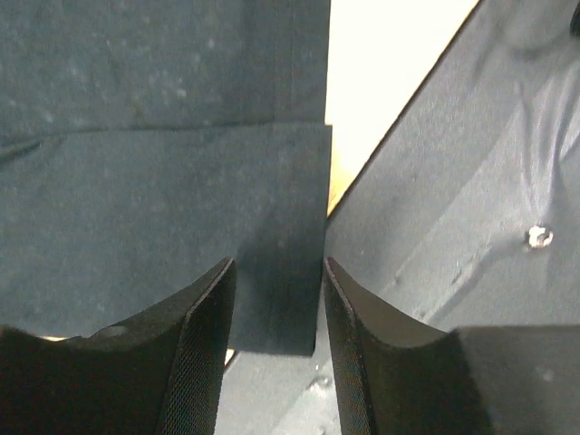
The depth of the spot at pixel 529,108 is 136 millimetres.
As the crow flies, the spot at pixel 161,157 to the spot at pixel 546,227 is 165 millimetres.
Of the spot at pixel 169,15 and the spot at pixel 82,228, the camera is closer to the spot at pixel 169,15.
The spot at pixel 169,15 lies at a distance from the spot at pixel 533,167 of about 157 millimetres.
